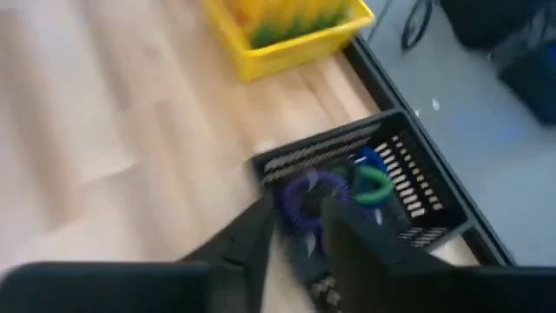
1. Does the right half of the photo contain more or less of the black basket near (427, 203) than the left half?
More
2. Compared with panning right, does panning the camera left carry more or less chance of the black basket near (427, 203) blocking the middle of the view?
Less
